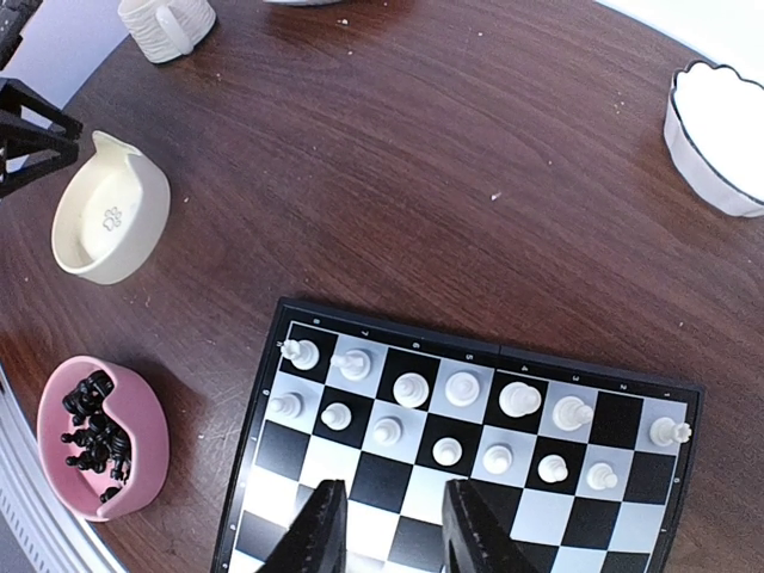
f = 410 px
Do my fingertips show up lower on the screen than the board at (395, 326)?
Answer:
yes
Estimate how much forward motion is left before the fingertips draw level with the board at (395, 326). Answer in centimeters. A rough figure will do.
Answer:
15
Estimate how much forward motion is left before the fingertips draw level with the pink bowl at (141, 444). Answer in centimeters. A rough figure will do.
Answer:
10
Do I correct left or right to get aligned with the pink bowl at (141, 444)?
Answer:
left
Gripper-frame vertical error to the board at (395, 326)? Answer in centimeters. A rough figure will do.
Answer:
down 3
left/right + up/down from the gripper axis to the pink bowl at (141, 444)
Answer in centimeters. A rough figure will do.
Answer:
left 17 and down 10
